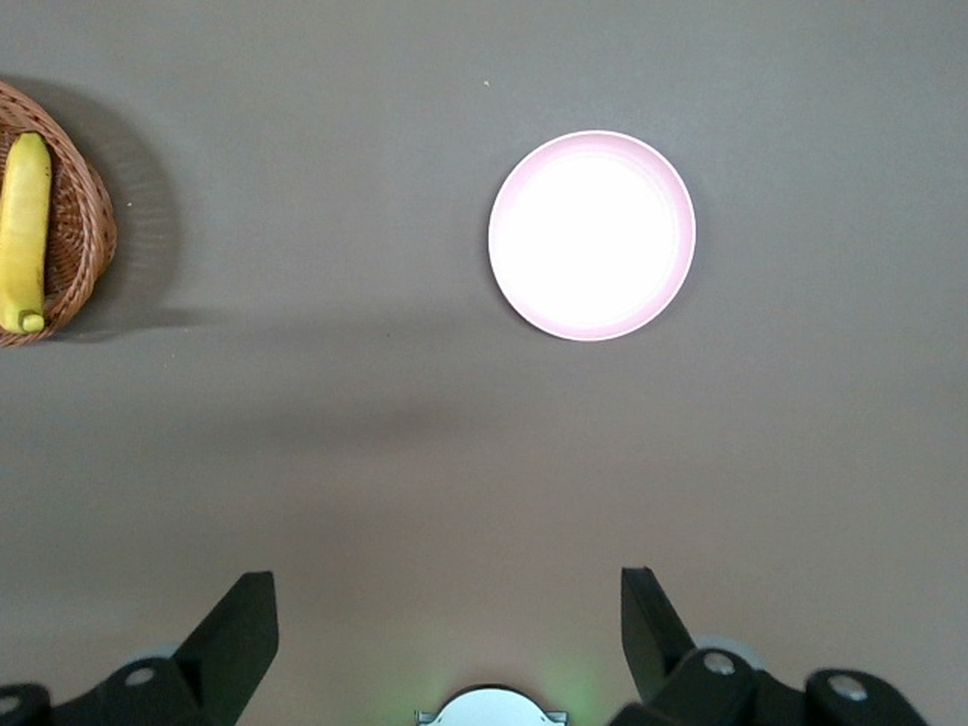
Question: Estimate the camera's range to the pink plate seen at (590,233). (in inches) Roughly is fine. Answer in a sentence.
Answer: Looking through the camera, the pink plate seen at (590,233) is about 23 in away.

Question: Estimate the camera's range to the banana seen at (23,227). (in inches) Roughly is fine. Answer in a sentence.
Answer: Looking through the camera, the banana seen at (23,227) is about 21 in away.

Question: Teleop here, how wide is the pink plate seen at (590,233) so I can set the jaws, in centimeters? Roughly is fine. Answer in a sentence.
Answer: To fit around the pink plate seen at (590,233), the fingers should spread 20 cm.

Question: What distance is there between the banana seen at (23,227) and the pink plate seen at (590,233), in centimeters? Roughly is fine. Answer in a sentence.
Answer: The segment joining the banana seen at (23,227) and the pink plate seen at (590,233) has a length of 53 cm.

